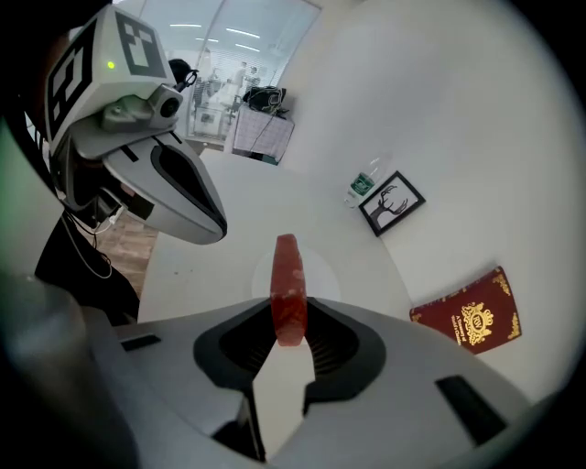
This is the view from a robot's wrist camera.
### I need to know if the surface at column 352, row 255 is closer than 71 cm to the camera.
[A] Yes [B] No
A

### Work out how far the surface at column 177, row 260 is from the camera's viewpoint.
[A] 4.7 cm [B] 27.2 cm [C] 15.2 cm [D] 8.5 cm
C

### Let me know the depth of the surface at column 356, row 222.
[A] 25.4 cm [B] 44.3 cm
B

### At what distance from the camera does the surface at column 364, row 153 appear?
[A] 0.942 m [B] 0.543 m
B

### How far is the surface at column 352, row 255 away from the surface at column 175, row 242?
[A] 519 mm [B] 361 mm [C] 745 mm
B

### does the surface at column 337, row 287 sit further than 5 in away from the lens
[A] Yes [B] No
A

